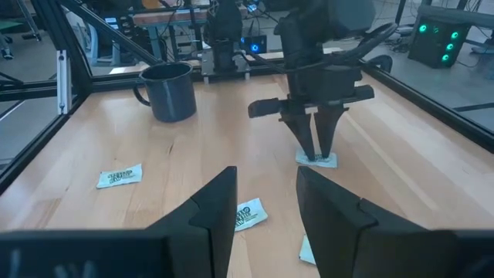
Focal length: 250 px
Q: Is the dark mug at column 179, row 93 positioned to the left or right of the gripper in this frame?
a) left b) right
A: a)
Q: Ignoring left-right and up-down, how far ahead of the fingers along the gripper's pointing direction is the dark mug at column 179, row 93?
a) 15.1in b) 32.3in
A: a)
